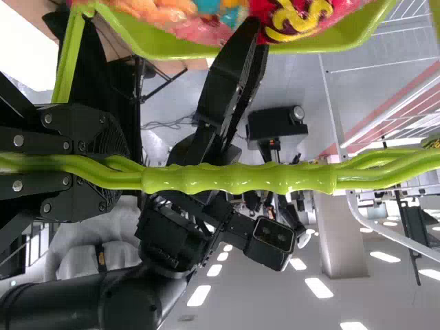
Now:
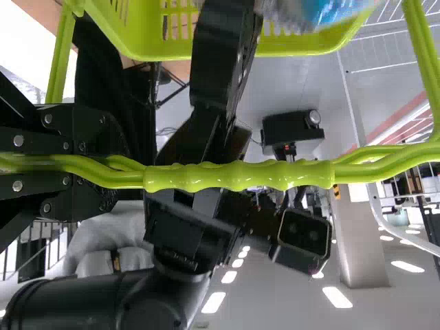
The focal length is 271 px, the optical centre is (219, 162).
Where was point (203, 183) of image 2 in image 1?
moved
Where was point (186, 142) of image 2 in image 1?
moved
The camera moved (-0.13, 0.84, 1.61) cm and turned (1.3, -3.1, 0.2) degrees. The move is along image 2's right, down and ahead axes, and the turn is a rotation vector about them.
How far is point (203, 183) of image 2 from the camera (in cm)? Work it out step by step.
In image 1: it moved, so can't triangulate
Depth by eye ~ 13.2 cm
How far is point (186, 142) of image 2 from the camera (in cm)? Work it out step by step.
In image 1: it moved, so can't triangulate
Depth by eye ~ 18.0 cm
